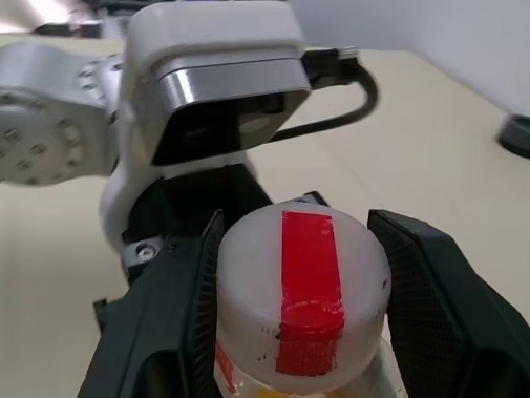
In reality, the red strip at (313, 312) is 0.4 inches wide.
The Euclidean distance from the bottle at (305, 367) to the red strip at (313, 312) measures 0.5 inches.
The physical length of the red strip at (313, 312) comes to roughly 1.3 inches.
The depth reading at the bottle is 3.2 inches.
